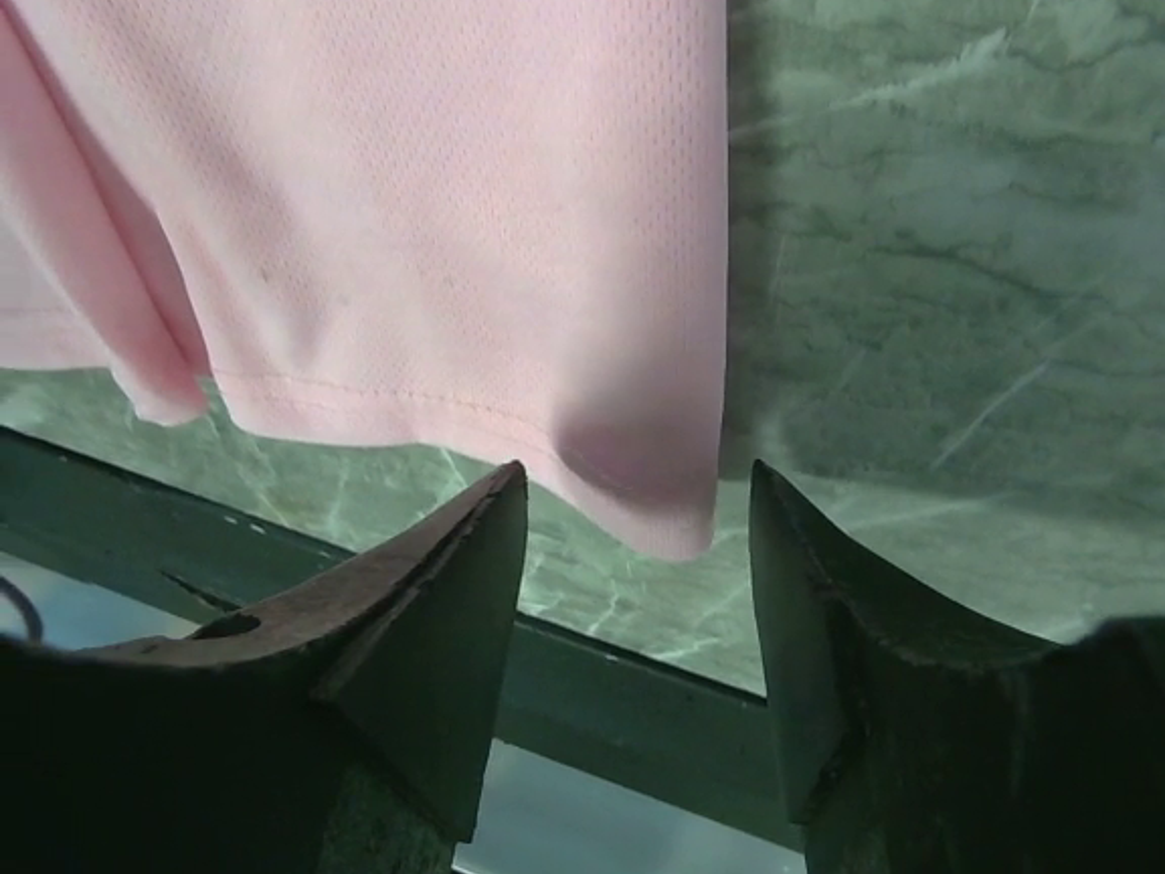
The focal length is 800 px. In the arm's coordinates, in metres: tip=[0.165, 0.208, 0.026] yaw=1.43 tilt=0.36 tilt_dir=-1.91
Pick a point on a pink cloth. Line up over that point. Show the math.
Pink cloth: pixel (367, 166)
Going straight down, the gripper lands at: (647, 458)
Offset right in the picture: about -0.053 m
Offset up in the picture: about 0.050 m
Picture right, in the arm's axes = (cos(yaw), sin(yaw)) = (cos(1.43), sin(1.43)) = (0.140, 0.990)
Picture up, in the arm's axes = (-sin(yaw), cos(yaw)) = (-0.990, 0.140)
Move = offset right * picture right + offset up * picture up = -0.053 * (0.140, 0.990) + 0.050 * (-0.990, 0.140) = (-0.057, -0.045) m
Goal = tip + move = (0.165, 0.208) + (-0.057, -0.045) = (0.108, 0.163) m
Length of the move = sqrt((-0.057)^2 + (-0.045)^2) = 0.073 m
Lined up before the move (within 0.02 m)? 0.073 >= 0.02, so no
